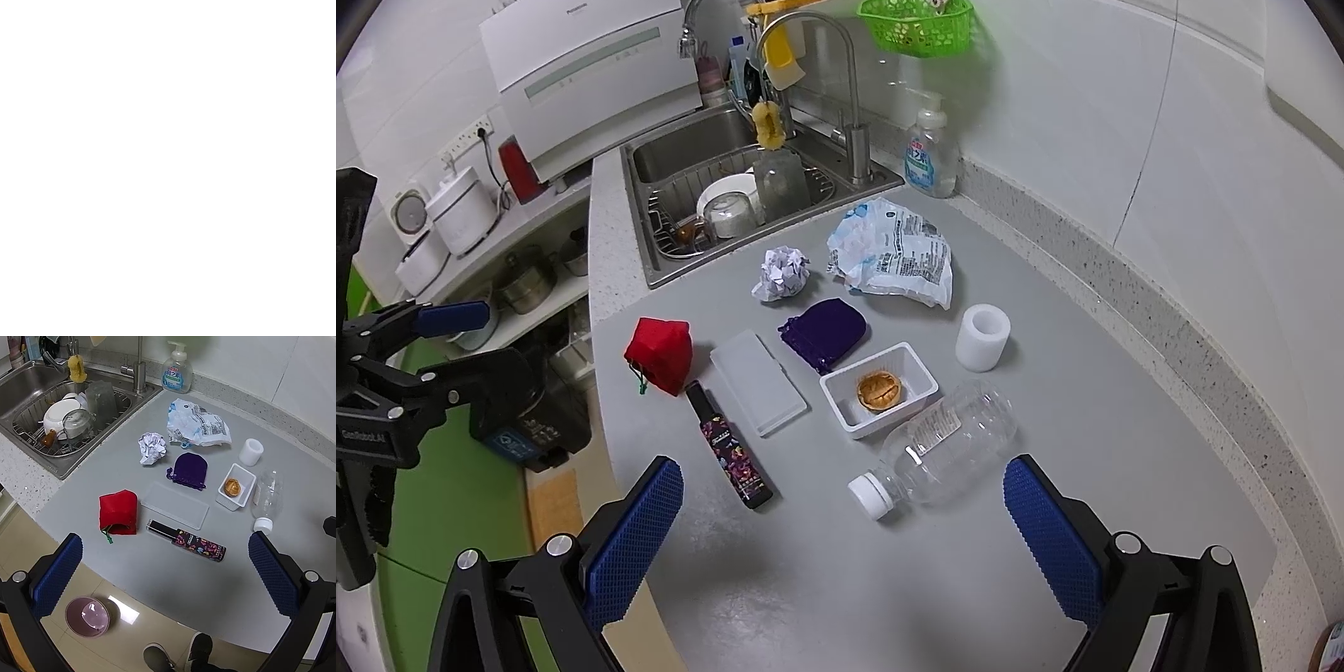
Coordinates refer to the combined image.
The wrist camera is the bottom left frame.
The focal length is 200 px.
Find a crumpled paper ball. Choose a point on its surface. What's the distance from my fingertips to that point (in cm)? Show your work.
Where the fingertips would meet: at (163, 530), depth ≈ 13.1 cm
Crumpled paper ball: at (152, 448), depth ≈ 34.6 cm
Forward = object depth - fingertip depth = 34.6 - 13.1 = 21.5 cm
Right of the fingertips ≈ -2.1 cm
Down from the fingertips ≈ -8.9 cm
Total distance = √(forward² + right² + down²) = √(21.5² + (-2.1)² + (-8.9)²) = 23.4 cm
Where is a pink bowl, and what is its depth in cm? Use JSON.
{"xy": [88, 616], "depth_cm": 79.5}
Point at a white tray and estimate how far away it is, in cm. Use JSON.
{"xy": [244, 476], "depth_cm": 35.9}
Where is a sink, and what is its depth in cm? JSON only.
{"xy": [19, 394], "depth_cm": 70.6}
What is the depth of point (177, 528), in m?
0.313
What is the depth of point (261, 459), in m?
0.421
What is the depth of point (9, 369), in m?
0.638
